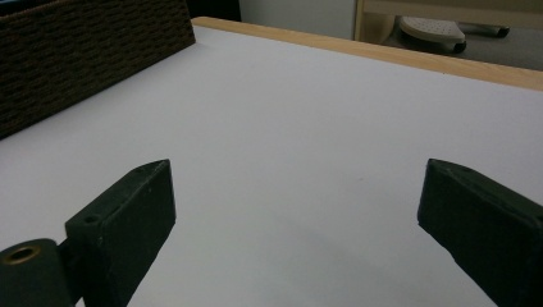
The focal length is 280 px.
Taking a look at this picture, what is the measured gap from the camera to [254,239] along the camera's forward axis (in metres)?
0.21

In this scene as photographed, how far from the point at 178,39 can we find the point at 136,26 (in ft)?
0.26

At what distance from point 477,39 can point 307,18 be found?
1046mm

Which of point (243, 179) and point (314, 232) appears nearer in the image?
point (314, 232)

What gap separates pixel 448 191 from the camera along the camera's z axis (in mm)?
84

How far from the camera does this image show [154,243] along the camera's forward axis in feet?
0.27

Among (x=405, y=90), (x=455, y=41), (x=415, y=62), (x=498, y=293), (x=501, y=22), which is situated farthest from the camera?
(x=455, y=41)

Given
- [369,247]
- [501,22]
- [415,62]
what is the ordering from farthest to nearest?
[501,22] → [415,62] → [369,247]

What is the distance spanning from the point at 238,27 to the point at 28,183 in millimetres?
473

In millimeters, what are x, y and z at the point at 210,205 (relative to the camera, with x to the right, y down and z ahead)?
(-53, 46, 244)

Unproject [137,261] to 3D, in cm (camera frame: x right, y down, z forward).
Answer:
(-3.6, 2.9, 7.4)

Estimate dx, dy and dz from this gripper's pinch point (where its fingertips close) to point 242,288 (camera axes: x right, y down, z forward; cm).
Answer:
(-2.8, 8.6, 7.7)

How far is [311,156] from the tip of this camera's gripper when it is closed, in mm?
164

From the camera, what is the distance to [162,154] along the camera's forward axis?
302mm

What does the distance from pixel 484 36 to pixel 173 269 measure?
2.14 metres

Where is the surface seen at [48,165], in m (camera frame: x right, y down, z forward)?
(-0.250, 0.014, 0.310)

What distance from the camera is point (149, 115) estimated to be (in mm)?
360

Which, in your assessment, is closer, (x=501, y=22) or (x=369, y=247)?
(x=369, y=247)

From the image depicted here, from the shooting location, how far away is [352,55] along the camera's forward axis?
0.42 metres

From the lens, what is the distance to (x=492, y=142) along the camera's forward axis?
10.21 inches

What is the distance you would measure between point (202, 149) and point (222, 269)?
0.455 feet

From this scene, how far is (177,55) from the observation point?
492 millimetres

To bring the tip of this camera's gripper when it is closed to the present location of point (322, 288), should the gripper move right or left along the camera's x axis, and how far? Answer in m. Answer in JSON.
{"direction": "right", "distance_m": 0.025}

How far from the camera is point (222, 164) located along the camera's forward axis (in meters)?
0.28

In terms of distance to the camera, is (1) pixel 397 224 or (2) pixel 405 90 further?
(2) pixel 405 90

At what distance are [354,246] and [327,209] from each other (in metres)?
0.04

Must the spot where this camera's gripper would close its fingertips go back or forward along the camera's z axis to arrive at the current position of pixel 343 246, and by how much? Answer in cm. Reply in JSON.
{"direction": "forward", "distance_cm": 9.1}
